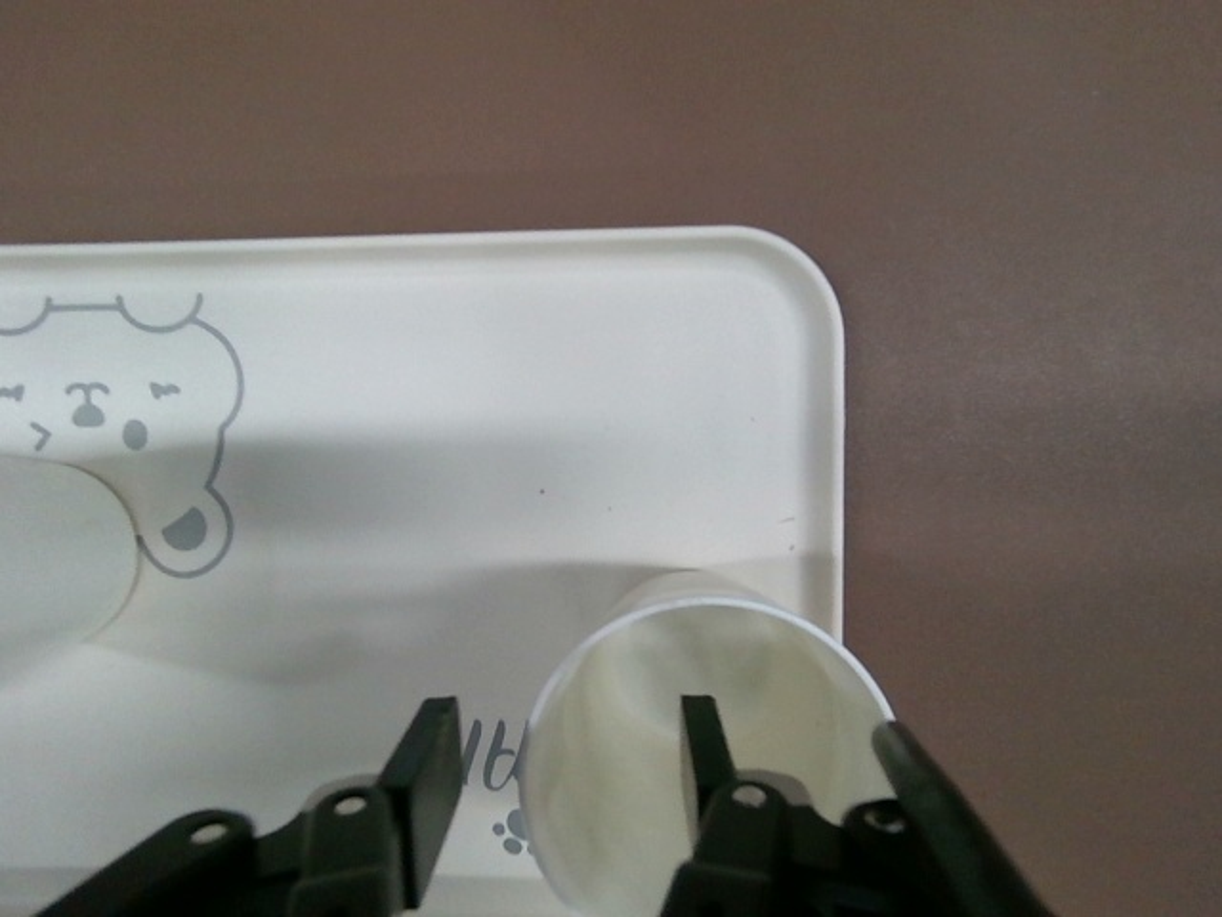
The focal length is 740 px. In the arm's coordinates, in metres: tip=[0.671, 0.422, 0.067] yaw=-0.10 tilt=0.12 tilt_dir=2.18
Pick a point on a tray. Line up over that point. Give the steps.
Tray: at (478, 383)
Where the gripper would land: (572, 715)
Offset right in the image ≈ -0.034 m
Offset up in the image ≈ 0.083 m
Image right, in the arm's axes = (cos(yaw), sin(yaw)) = (cos(-0.10), sin(-0.10)) = (0.995, -0.100)
Image up, in the arm's axes = (-sin(yaw), cos(yaw)) = (0.100, 0.995)
Move = offset right · image right + offset up · image up = -0.034 · (0.995, -0.100) + 0.083 · (0.100, 0.995) = (-0.026, 0.086) m
Target = tip + move = (0.671, 0.422) + (-0.026, 0.086) = (0.645, 0.508) m
Distance to move = √((-0.026)² + 0.086²) = 0.090 m
Lined up already (within 0.02 m)? 0.090 ≥ 0.02, so no
